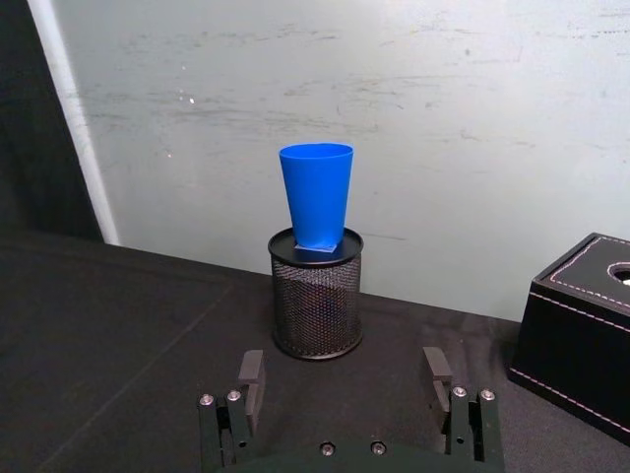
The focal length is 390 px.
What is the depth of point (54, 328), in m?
0.400
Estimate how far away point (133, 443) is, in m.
0.275
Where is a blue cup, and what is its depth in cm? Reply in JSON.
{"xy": [317, 191], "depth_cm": 31.1}
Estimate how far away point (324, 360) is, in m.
0.343
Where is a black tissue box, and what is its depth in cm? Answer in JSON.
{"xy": [581, 334], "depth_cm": 26.2}
